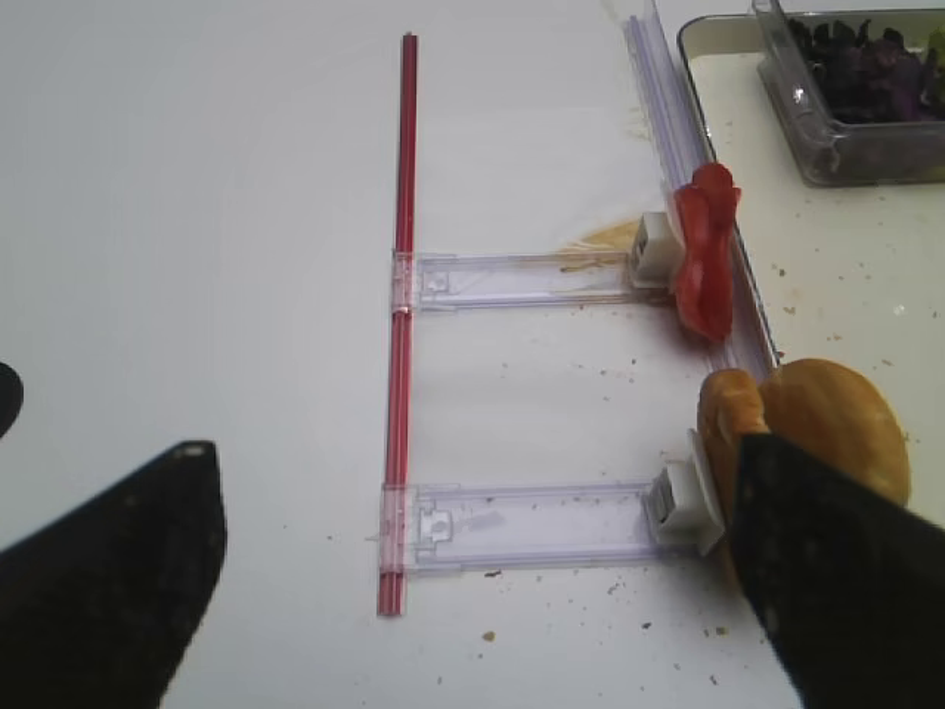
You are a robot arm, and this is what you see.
Is the claim 'the tan bun @ (824, 406) is nearer the camera than the red strip @ (402, 325)' true? yes
To set a cup at the far right of the pair in the image, next to which object should it go, the red strip @ (402, 325) or the tan bun @ (824, 406)? the tan bun
If a pointer landed on the red strip @ (402, 325) when it was meant for the tan bun @ (824, 406), which direction would correct it, left or right? right
